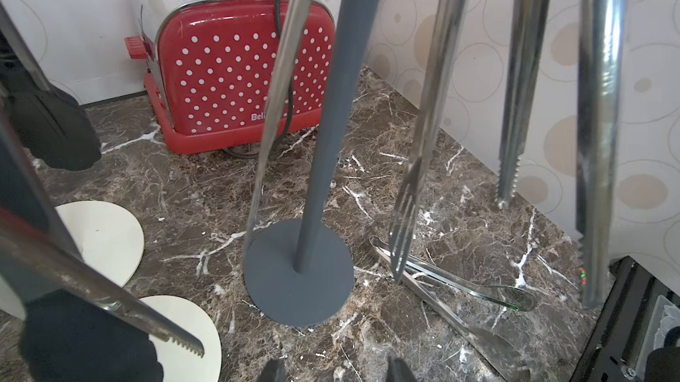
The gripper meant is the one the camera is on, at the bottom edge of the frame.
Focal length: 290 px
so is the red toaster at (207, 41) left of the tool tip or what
Yes
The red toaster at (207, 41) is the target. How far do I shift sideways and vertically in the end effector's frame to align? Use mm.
Left: 146 millimeters, up: 97 millimeters.
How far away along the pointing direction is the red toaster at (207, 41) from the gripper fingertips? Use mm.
Roughly 323 millimeters.
